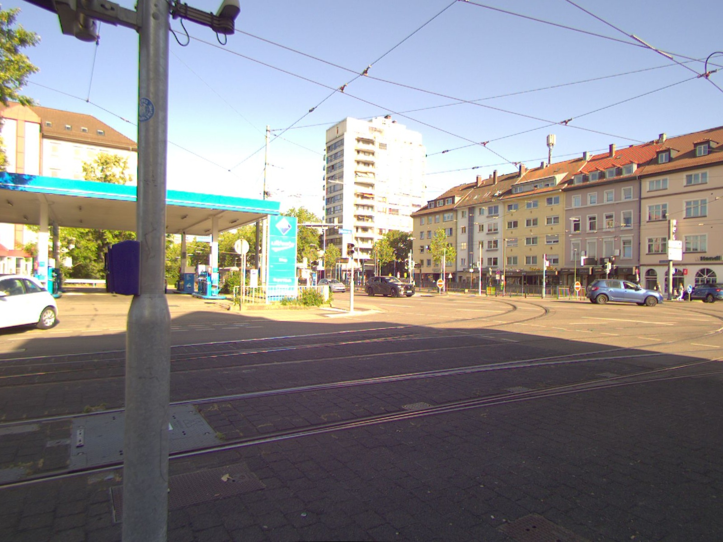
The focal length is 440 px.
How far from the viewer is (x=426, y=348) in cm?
840

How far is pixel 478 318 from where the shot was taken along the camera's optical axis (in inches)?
582

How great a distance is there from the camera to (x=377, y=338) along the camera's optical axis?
31.8 feet

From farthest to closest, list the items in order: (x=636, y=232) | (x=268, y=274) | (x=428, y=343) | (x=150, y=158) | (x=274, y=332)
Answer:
(x=636, y=232) > (x=268, y=274) > (x=274, y=332) > (x=428, y=343) > (x=150, y=158)

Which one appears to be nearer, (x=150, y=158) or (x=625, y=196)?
(x=150, y=158)

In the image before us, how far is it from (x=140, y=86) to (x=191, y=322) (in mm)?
12805

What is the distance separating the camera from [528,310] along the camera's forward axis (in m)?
18.3

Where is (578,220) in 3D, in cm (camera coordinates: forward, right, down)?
(6285, 2983, -665)

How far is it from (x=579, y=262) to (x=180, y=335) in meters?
62.2

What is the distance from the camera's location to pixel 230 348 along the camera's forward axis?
803cm

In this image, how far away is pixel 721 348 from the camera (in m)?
9.30

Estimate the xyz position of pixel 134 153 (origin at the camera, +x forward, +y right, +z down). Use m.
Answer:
(1.55, -0.80, -0.40)

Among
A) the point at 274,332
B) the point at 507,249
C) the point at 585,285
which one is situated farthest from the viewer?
the point at 507,249

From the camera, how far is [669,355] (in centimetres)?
828

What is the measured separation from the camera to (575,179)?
63.7m

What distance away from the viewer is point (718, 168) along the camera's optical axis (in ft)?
163

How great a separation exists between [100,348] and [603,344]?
32.1 ft

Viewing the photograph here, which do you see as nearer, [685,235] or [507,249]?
[685,235]

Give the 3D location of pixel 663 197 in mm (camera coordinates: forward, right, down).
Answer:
(54144, 35516, -8320)

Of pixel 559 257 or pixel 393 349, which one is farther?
pixel 559 257

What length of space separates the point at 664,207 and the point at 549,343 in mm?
55313

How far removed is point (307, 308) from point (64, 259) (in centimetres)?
4880

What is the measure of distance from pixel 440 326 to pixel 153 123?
10973 mm
